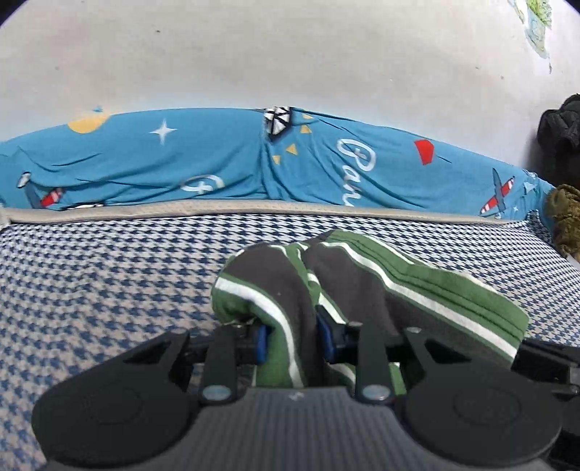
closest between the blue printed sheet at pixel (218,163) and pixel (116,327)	pixel (116,327)
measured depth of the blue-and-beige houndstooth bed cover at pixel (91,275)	27.3 centimeters
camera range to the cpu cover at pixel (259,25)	no cpu cover in this image
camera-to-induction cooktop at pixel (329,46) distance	not found
